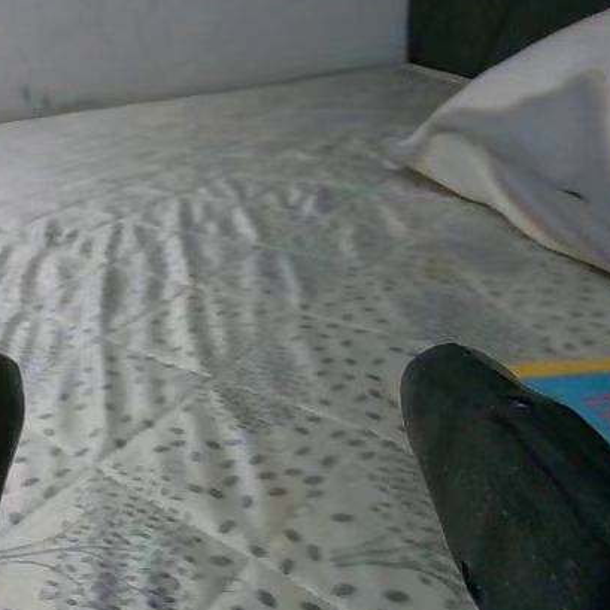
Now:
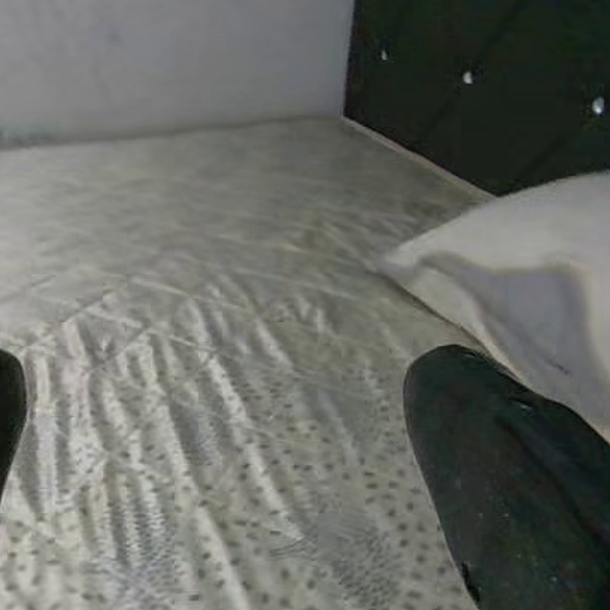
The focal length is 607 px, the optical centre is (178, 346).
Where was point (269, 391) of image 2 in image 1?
[222, 257]
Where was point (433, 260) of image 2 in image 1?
[443, 122]
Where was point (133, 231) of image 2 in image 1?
[141, 156]
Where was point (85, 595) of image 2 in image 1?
out of view
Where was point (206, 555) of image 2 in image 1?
[80, 383]
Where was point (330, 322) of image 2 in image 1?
[320, 206]
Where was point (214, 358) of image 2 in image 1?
[174, 236]
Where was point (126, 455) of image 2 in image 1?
[40, 307]
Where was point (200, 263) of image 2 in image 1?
[198, 172]
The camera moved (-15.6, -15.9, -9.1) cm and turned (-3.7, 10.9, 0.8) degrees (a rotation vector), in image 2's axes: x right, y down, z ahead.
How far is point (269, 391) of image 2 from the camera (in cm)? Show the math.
In image 1: (222, 257)
Lens distortion: small
Without the rotation = (222, 257) rotated by (3.7, -10.9, -0.8) degrees = (104, 216)
Parallax in y = 216 - 391 = -175 px
Pixels from centre = 216 - 346 = -130 px
Depth = (focal length * move down - pixels from centre * move ahead) / parallax = (607 * (-15.9) - (-130) * (-9.1)) / (-175) = (-9651.3 - 1183) / (-175) = -10834.3 / (-175) = 61.9 cm
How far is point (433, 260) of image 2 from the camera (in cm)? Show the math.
In image 1: (443, 122)
Lens distortion: small
Without the rotation = (443, 122) rotated by (3.7, -10.9, -0.8) degrees = (316, 89)
Parallax in y = 89 - 260 = -171 px
Pixels from centre = 89 - 346 = -257 px
Depth = (focal length * move down - pixels from centre * move ahead) / parallax = (607 * (-15.9) - (-257) * (-9.1)) / (-171) = (-9651.3 - 2338.7) / (-171) = -11990 / (-171) = 70.1 cm
